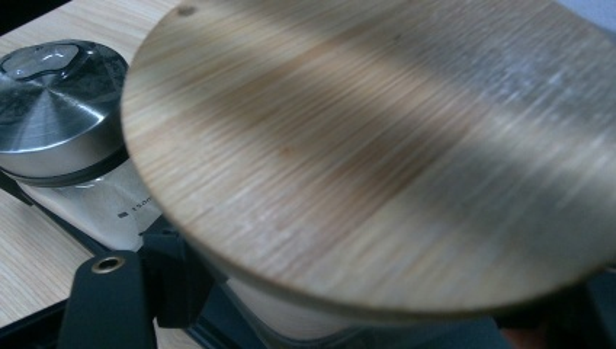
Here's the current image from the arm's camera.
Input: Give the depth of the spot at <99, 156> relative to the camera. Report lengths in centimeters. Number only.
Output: 10.9
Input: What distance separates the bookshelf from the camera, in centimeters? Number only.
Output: Not in the image
